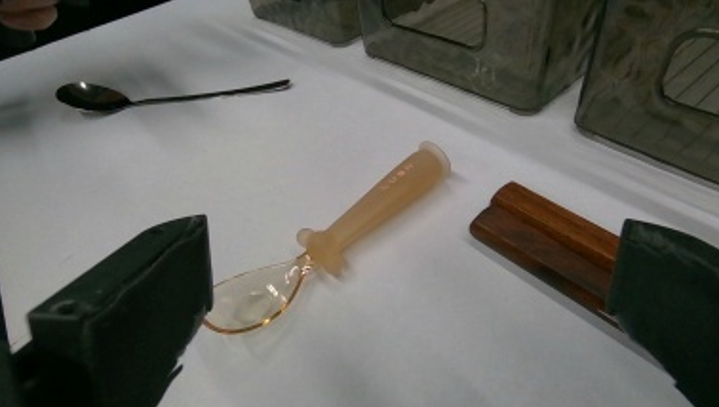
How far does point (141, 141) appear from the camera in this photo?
0.285m

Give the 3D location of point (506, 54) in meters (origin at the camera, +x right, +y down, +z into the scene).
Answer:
(0.079, -0.080, 0.217)

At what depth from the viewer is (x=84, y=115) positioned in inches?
12.98

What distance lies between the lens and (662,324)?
0.229 feet

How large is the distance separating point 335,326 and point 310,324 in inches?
0.40

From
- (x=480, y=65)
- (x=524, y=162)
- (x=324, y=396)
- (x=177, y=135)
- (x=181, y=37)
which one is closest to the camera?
(x=324, y=396)

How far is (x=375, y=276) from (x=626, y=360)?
3.62 inches

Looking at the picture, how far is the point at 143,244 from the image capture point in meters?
0.075

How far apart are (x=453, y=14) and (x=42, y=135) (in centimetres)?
31.1

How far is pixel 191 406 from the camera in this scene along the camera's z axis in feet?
0.489

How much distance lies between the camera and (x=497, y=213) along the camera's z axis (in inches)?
6.78

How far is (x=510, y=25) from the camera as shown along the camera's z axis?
0.679ft

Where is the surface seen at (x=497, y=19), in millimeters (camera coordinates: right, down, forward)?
(71, -95, 210)

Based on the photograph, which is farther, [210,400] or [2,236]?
[2,236]

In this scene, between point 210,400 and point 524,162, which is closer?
point 210,400

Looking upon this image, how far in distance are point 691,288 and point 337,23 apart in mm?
306

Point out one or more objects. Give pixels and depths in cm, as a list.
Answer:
- amber plastic spoon (345,242): 18.4 cm
- metal spoon (94,97): 31.8 cm

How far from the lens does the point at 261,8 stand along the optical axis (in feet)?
1.302
